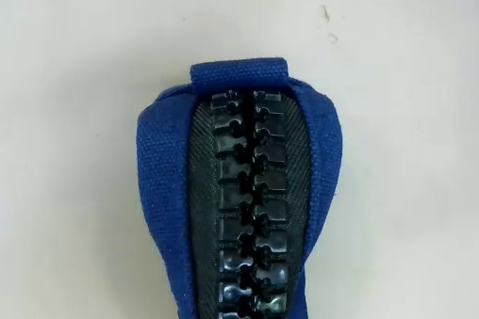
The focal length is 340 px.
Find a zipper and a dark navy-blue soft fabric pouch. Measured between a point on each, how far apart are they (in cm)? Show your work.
Zipper: pixel (250, 130), depth: about 7.8 cm
Dark navy-blue soft fabric pouch: pixel (164, 123), depth: about 8.3 cm
Gap across the image: about 2.1 cm
Depth gap = 8.3 - 7.8 = 0.5 cm
Total distance = sqrt(gap across the image^2 + depth gap^2) = sqrt(2.1^2 + 0.5^2) = 2.2 cm
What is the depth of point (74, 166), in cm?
18.1
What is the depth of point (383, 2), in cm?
14.8
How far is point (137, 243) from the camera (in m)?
0.198
